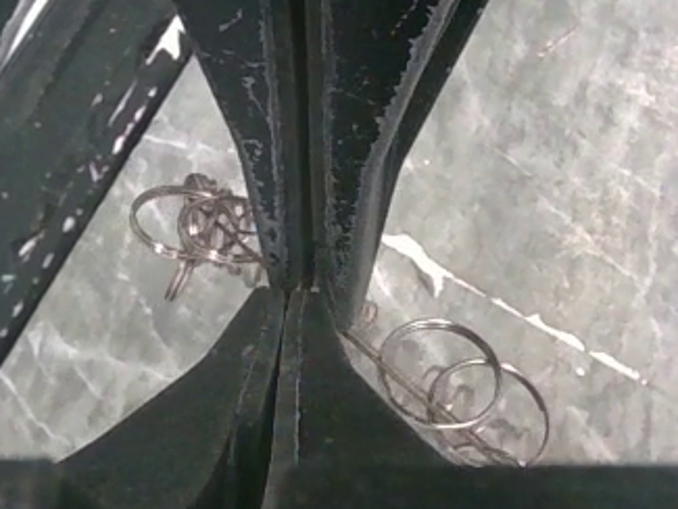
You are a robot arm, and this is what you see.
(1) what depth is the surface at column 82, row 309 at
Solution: ~35.5 cm.
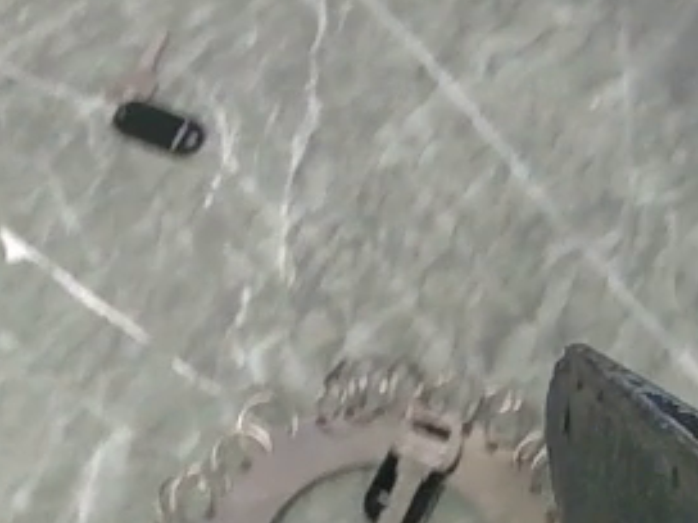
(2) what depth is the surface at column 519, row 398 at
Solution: ~43.1 cm.
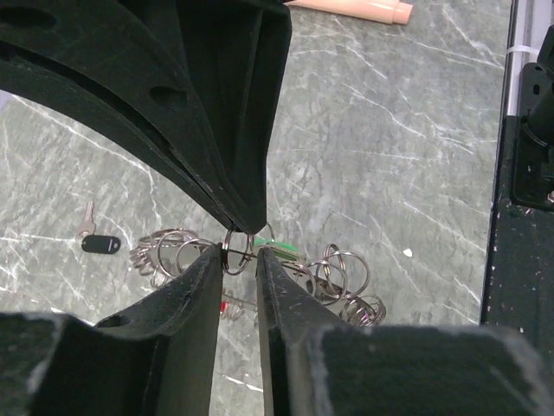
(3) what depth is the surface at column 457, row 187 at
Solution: ~42.2 cm.
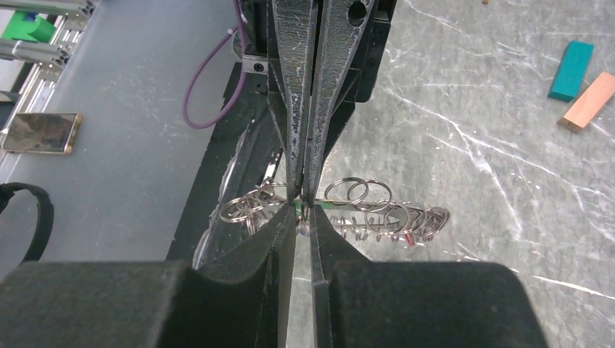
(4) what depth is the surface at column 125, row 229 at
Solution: ~47.9 cm.
